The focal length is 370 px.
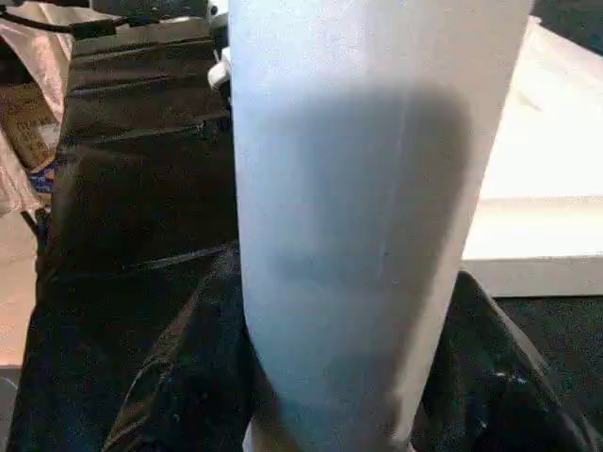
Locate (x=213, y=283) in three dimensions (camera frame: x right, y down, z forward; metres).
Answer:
(-0.018, 0.011, 0.074)

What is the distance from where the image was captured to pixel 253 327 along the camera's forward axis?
68 mm

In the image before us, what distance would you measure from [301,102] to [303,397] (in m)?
0.051

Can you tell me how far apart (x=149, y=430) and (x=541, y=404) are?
56mm

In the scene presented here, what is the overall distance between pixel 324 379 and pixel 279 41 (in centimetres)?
5.3

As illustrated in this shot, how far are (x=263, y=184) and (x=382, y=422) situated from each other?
0.052m

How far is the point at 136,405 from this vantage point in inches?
2.07

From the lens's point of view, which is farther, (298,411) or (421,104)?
(298,411)

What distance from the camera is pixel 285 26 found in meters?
0.045

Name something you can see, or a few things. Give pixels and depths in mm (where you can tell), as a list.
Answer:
- flat white board [536,198]
- white tube leg [368,217]: 52 mm

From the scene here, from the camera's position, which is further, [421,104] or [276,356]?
[276,356]

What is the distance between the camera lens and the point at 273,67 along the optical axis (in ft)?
0.155

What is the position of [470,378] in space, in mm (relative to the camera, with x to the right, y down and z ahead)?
(28, 24, 60)

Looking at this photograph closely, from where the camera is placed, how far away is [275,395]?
0.070 meters

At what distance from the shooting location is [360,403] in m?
0.067

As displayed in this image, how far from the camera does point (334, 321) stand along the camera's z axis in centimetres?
5.9

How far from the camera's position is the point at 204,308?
0.068 meters
